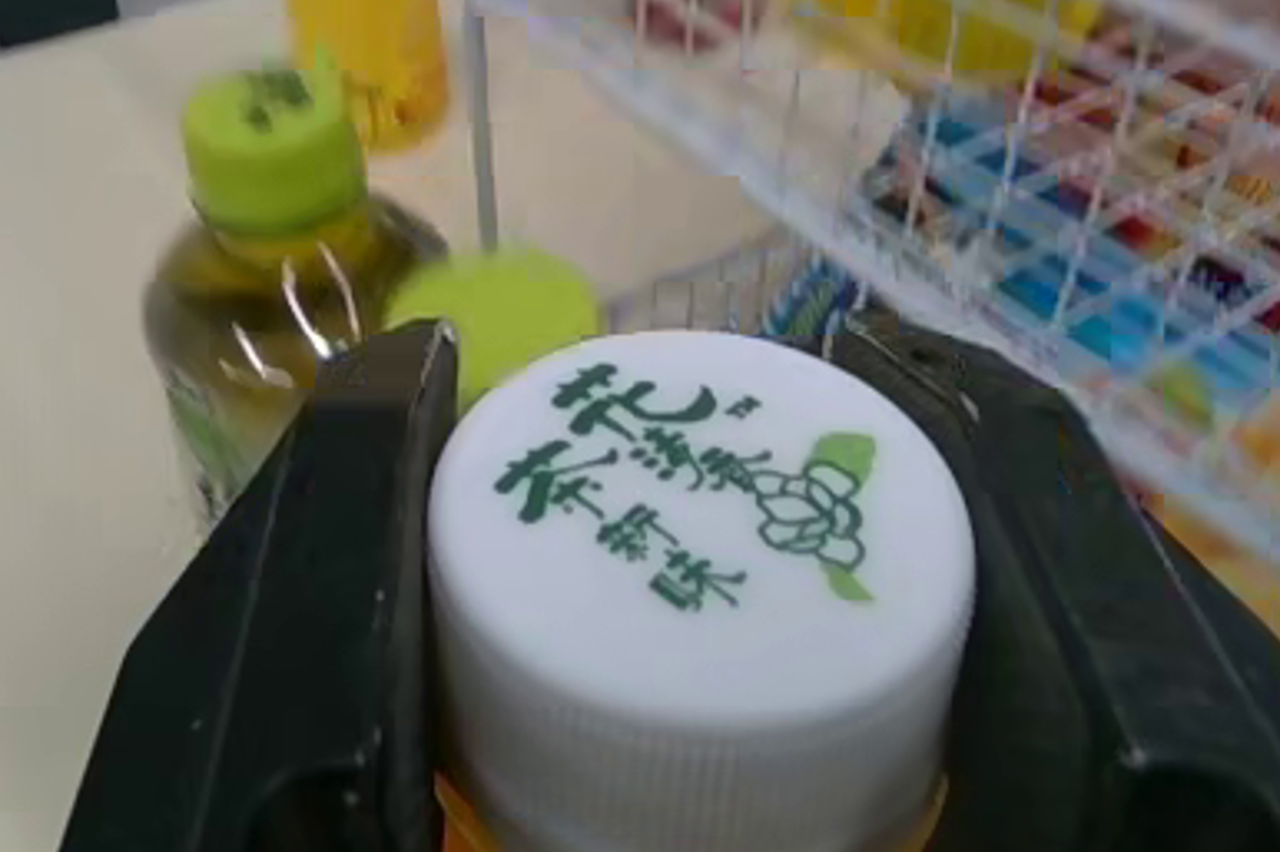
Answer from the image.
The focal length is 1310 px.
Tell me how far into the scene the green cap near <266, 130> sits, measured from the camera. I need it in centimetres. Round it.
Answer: The green cap near <266, 130> sits about 22 centimetres away.
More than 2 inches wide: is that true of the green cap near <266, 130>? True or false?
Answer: False.
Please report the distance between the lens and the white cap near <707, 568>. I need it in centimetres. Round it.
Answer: 7 centimetres from the camera.
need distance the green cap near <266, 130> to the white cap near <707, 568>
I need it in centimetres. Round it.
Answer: 16 centimetres or so.
